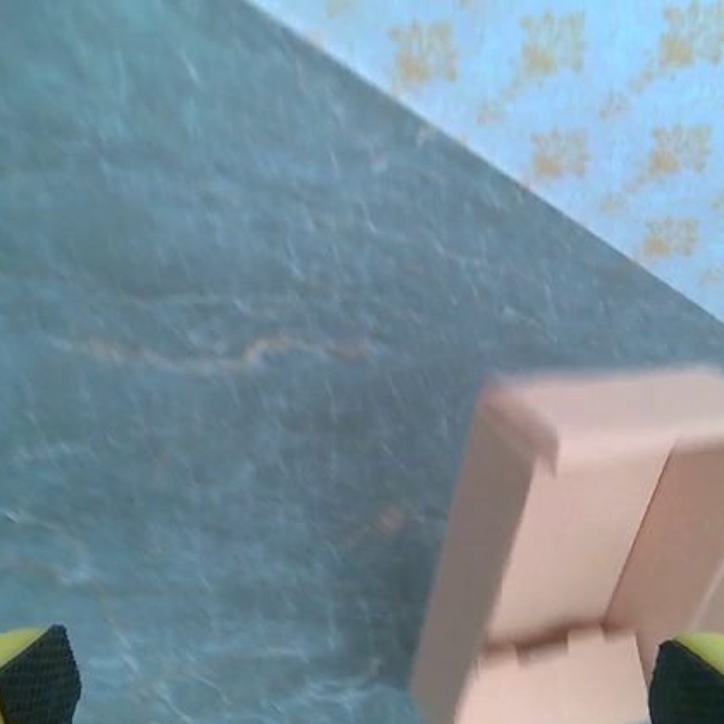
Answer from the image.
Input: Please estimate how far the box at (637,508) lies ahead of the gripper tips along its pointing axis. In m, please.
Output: 0.169 m
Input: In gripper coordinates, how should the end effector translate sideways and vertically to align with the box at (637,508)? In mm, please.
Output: 114 mm to the right, 86 mm down
